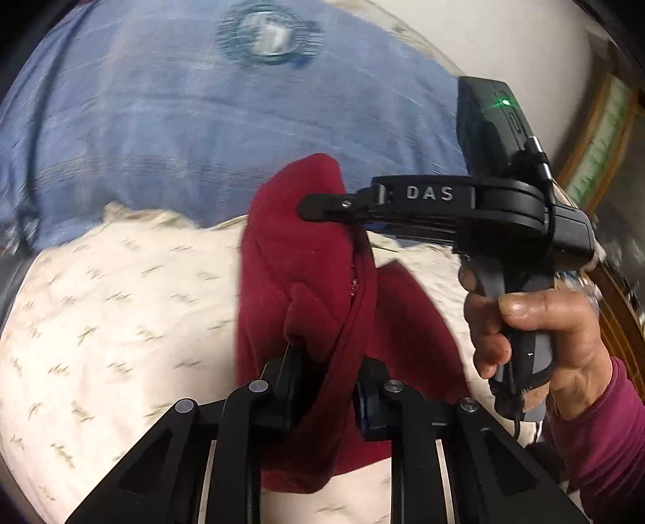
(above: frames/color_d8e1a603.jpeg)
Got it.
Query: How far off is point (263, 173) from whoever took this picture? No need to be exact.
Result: 11 in
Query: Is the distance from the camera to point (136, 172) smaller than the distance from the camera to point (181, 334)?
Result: nope
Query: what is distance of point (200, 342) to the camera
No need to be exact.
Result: 7 in
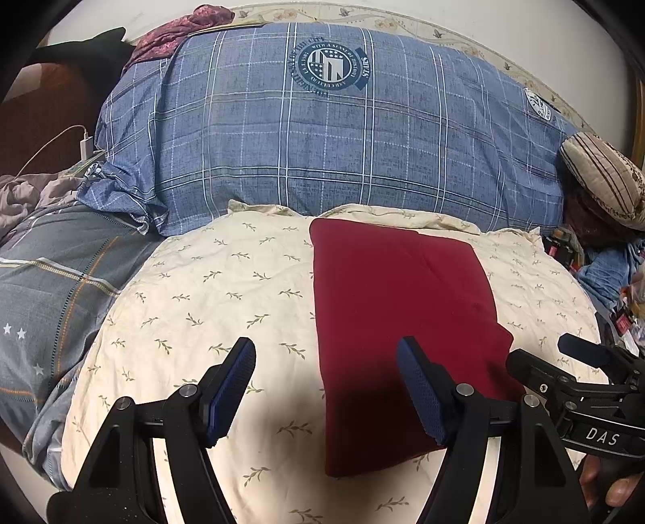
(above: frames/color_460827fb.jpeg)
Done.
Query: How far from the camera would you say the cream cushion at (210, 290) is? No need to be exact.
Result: 10 in
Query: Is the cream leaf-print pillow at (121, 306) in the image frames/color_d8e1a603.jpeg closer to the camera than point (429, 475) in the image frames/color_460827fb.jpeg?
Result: nope
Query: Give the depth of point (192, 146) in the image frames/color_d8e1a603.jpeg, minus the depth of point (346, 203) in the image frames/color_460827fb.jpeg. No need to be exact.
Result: -6 in
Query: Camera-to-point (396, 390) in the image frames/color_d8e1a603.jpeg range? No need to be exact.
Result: 3 in
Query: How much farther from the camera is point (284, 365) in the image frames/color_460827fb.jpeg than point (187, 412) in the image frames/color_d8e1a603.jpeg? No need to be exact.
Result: 5 in
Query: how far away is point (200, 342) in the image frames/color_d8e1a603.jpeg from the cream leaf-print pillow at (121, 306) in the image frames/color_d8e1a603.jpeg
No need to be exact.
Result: 3 in
